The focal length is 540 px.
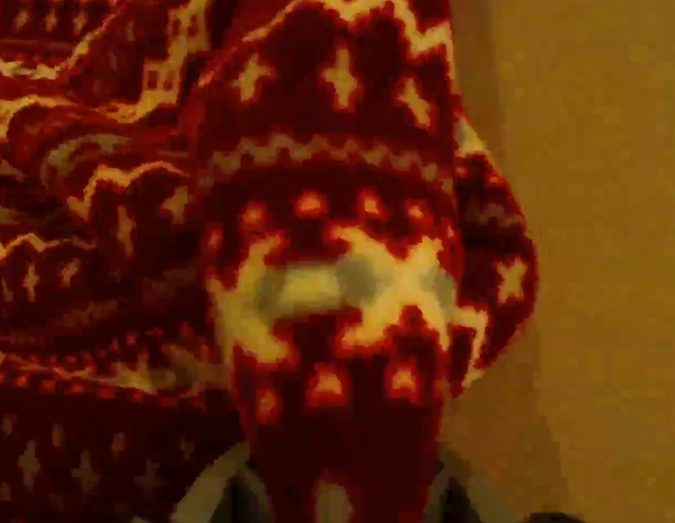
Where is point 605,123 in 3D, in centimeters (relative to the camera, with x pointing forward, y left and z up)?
(21.7, -11.2, 5.8)

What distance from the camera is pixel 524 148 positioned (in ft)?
0.721

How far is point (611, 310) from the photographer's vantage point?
177 millimetres

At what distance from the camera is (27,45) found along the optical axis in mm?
263

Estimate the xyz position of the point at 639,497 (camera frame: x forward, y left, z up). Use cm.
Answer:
(14.9, -9.1, -7.1)

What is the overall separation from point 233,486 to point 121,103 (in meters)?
0.168

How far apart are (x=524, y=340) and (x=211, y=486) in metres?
0.123

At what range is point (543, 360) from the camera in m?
0.174

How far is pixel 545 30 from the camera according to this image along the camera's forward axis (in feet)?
0.831

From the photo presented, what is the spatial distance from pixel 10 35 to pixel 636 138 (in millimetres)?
305

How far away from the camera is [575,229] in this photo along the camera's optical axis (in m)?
0.195

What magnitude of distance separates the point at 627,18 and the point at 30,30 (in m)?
0.301

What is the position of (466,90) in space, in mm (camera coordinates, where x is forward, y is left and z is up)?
(245, -59, 79)

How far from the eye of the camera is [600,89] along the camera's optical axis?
0.226m

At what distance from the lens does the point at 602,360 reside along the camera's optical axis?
0.169 m

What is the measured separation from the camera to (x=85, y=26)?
0.267 metres
